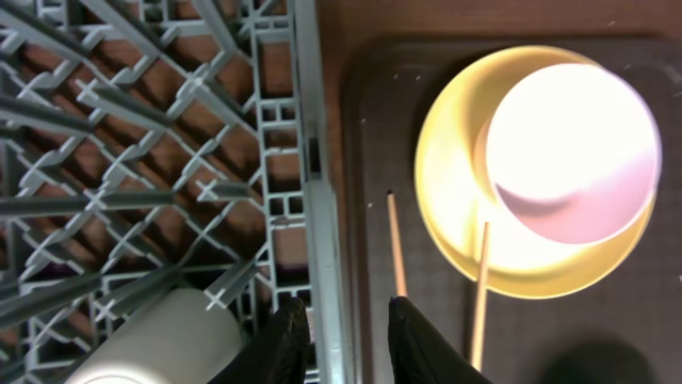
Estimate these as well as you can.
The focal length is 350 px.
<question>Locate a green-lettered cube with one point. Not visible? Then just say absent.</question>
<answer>absent</answer>
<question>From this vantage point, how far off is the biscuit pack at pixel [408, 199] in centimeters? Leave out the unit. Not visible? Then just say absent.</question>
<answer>absent</answer>
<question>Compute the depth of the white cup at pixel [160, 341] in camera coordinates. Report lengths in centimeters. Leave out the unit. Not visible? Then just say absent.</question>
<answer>17.1</answer>
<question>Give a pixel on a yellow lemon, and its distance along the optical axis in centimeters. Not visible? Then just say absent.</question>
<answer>absent</answer>
